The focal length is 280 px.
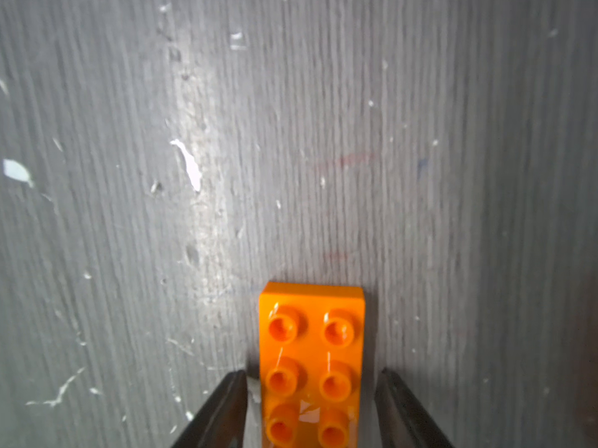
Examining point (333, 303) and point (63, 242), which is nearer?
point (333, 303)

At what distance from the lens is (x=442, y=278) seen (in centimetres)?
8.3

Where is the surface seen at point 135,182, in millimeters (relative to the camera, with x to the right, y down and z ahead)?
(-51, -12, 94)

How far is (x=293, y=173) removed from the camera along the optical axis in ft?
0.278

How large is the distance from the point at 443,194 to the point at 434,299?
3.0 centimetres

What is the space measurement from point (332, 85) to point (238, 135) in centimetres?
3.1

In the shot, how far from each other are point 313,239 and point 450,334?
2.03 inches

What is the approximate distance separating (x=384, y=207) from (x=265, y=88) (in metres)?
0.047

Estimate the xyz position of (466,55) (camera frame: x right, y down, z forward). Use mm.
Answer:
(45, -42, 72)

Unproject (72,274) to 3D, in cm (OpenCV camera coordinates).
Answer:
(-7.7, 1.6, 10.3)

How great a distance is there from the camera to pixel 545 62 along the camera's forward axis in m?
0.069

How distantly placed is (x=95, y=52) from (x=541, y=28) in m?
0.124

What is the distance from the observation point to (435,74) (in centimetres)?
7.4

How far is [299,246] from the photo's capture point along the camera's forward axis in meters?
0.088

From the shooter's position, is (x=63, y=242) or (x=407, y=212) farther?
(x=63, y=242)

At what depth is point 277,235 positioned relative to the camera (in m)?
0.089

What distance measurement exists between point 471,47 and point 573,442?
0.390 ft

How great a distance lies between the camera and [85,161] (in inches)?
3.75

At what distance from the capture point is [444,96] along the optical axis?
2.92 inches

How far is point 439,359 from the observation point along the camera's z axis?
8.7cm
